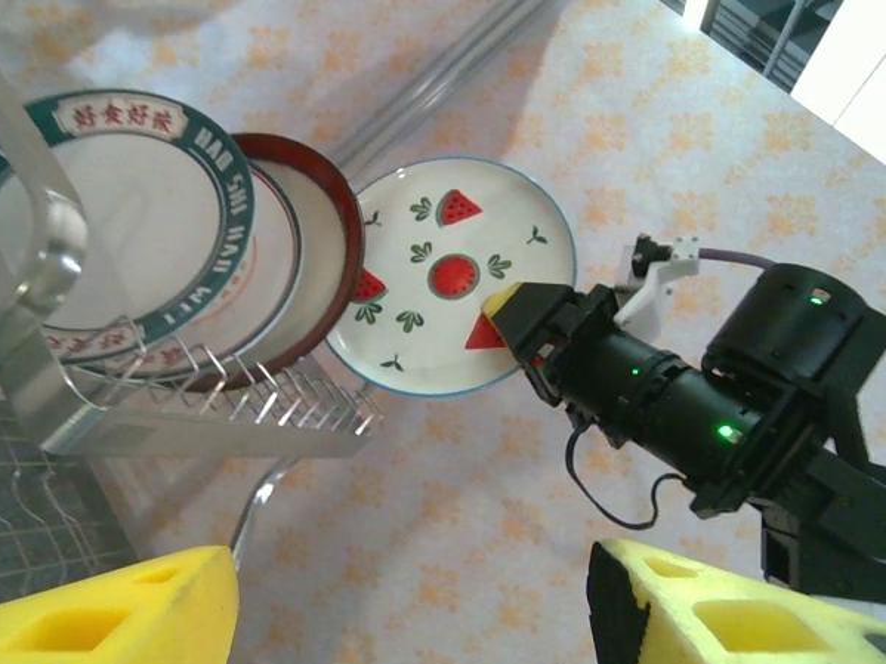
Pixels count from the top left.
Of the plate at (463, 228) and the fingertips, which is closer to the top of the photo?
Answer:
The plate at (463, 228).
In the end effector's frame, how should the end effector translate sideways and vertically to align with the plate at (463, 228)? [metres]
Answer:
Right 0.039 meters, then down 0.039 meters.
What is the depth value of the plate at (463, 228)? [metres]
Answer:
0.468 meters.
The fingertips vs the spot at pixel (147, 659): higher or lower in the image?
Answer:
Higher.
